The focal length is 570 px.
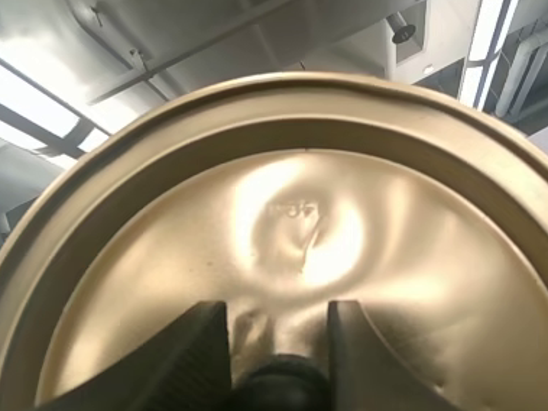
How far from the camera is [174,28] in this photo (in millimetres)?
1935

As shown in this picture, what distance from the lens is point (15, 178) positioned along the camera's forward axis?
233.6 cm

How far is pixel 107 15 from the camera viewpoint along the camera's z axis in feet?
5.96

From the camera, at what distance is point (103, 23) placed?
1841mm

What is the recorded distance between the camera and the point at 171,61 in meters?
2.04

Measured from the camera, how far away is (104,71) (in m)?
2.01

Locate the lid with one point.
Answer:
(414, 274)
